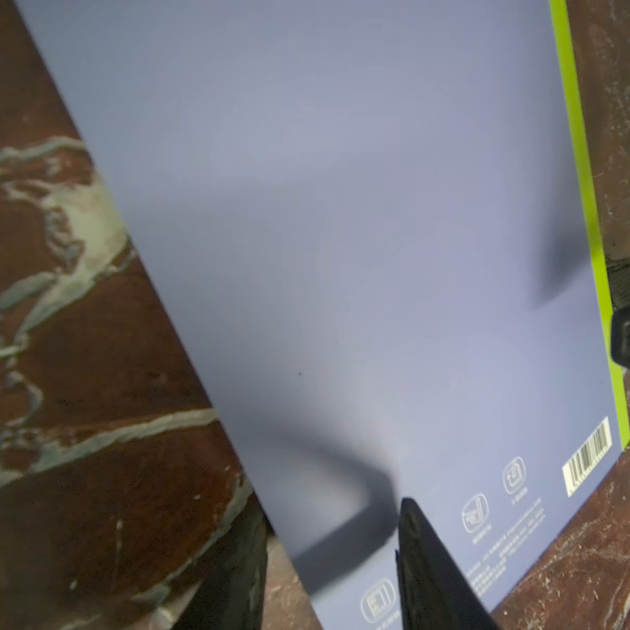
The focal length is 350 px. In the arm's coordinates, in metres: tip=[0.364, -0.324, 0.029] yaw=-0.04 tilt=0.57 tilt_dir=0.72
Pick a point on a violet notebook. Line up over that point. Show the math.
Violet notebook: pixel (345, 176)
Going straight down, the gripper lands at: (328, 508)
Error right in the picture ~ 0.003 m
Error up in the picture ~ 0.082 m
Picture right, in the arm's axes = (cos(yaw), sin(yaw)) = (cos(-0.04), sin(-0.04)) = (0.999, -0.040)
Picture up, in the arm's axes = (-sin(yaw), cos(yaw)) = (0.040, 0.999)
Move = error right * picture right + error up * picture up = 0.003 * (0.999, -0.040) + 0.082 * (0.040, 0.999) = (0.006, 0.082) m
Target = tip + move = (0.364, -0.324) + (0.006, 0.082) = (0.370, -0.242) m
Length of the move = sqrt(0.006**2 + 0.082**2) = 0.082 m
Lined up before moving (within 0.02 m)? 0.082 >= 0.02, so no
